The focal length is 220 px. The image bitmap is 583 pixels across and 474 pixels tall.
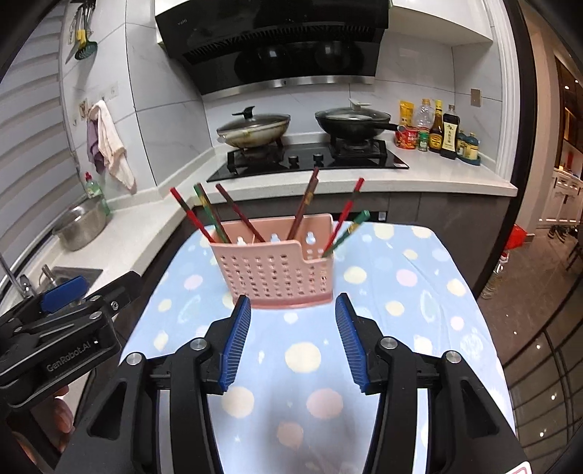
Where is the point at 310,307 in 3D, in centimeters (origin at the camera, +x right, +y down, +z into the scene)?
(3.1, 10.9, 38.5)

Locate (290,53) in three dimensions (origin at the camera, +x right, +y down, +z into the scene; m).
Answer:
(-0.012, -0.854, 0.735)

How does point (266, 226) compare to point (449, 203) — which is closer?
point (266, 226)

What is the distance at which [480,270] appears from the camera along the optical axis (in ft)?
2.865

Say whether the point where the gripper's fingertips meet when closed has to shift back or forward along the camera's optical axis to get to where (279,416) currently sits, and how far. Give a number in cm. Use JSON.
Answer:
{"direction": "forward", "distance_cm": 10.9}

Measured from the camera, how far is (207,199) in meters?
0.338

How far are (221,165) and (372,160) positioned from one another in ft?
2.168

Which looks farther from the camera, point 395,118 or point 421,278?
point 395,118

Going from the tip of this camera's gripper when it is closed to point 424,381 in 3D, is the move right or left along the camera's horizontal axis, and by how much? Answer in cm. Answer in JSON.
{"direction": "right", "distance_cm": 4.8}

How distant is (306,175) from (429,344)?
24.10 inches

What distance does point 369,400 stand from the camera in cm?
24.0

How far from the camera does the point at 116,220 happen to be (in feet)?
2.191

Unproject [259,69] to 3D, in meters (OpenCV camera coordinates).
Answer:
(-0.156, -0.824, 0.816)

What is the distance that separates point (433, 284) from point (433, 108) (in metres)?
1.035

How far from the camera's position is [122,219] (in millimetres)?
664

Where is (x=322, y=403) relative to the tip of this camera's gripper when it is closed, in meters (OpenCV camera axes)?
(0.039, 0.177, 0.119)

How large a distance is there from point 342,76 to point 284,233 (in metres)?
0.955

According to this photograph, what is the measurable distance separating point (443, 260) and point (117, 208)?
1165mm

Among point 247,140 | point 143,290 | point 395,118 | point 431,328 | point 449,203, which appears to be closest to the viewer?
point 431,328

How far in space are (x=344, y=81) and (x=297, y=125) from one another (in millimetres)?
347

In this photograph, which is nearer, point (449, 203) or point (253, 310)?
point (253, 310)

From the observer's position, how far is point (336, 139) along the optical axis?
3.101 ft

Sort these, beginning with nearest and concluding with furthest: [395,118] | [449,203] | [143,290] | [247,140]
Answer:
1. [143,290]
2. [449,203]
3. [247,140]
4. [395,118]

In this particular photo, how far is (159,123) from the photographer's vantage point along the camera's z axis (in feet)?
2.221

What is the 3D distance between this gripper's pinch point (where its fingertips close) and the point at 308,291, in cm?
24.4

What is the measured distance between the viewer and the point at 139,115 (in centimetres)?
55.3

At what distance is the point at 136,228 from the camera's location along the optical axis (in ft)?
1.923
